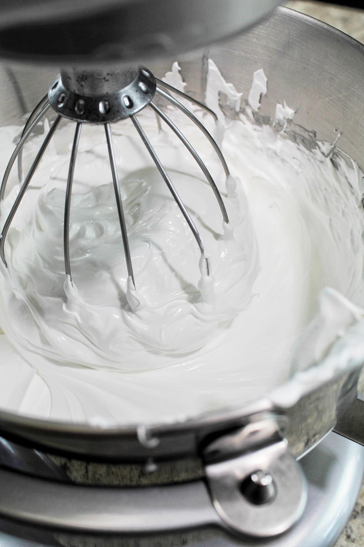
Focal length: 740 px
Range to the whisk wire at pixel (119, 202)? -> 39.3 cm
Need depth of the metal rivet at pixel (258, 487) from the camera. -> 30.4 cm
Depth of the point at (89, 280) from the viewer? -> 47.5 cm
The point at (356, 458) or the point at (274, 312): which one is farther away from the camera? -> the point at (274, 312)
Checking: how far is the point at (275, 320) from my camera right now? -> 50.8 cm
